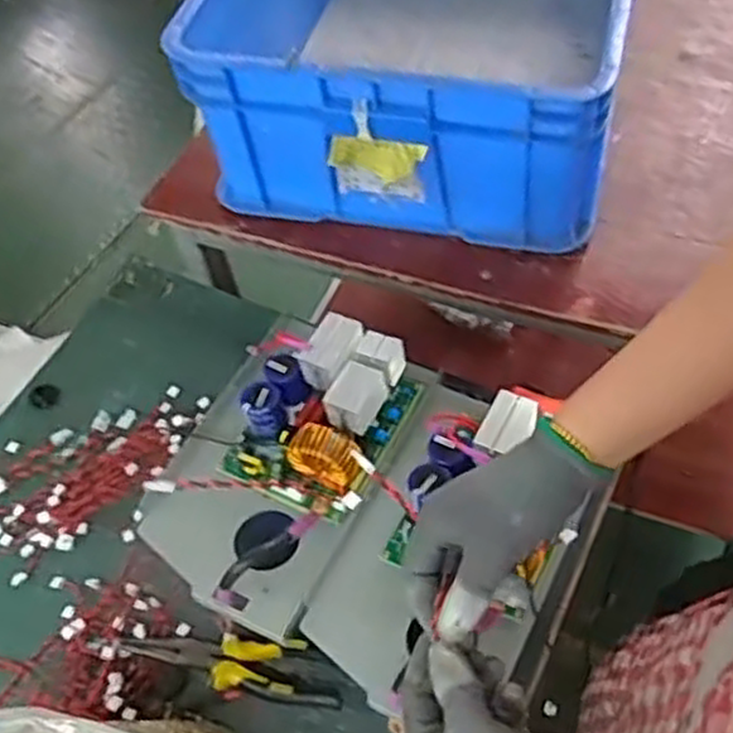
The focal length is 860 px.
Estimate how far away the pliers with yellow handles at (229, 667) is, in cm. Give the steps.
Edge pixels: (119, 651), (333, 685)
True span ≈ 18.4 cm
Span in the image = √((333 - 119)² + (685 - 651)²) = 217 px
Distance from the camera = focal length · true span / span in the image = 860 · 18.4 / 217 = 72.9 cm
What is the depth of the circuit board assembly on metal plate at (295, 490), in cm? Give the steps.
Edge pixels: (402, 343), (179, 575)
True span ≈ 27.1 cm
Span in the image = √((402 - 179)² + (575 - 343)²) = 322 px
Distance from the camera = focal length · true span / span in the image = 860 · 27.1 / 322 = 72.4 cm
